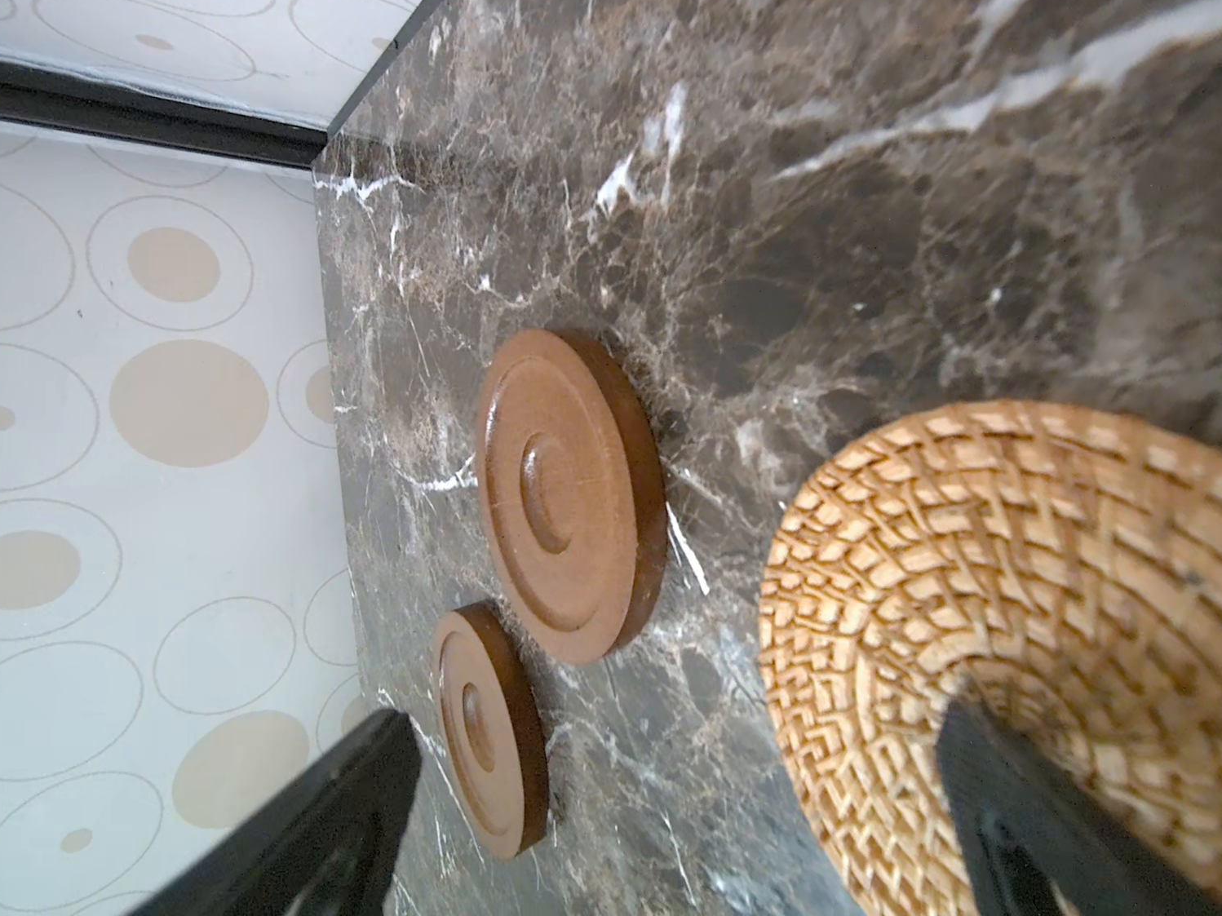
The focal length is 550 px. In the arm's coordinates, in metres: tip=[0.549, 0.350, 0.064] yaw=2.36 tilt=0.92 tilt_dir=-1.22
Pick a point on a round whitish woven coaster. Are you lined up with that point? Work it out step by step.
Round whitish woven coaster: at (1036, 557)
Spot straight below the gripper: (808, 656)
Error right in the image ≈ 0.041 m
Error up in the image ≈ 0.032 m
Image right, in the arm's axes = (cos(yaw), sin(yaw)) = (cos(2.36), sin(2.36)) = (-0.710, 0.704)
Image up, in the arm's axes = (-sin(yaw), cos(yaw)) = (-0.704, -0.710)
Move = error right · image right + error up · image up = 0.041 · (-0.710, 0.704) + 0.032 · (-0.704, -0.710) = (-0.052, 0.006) m
Goal = tip + move = (0.549, 0.350) + (-0.052, 0.006) = (0.497, 0.356) m
Length of the move = √((-0.052)² + 0.006²) = 0.052 m
Lined up (within 0.02 m)? 0.052 ≥ 0.02, so no
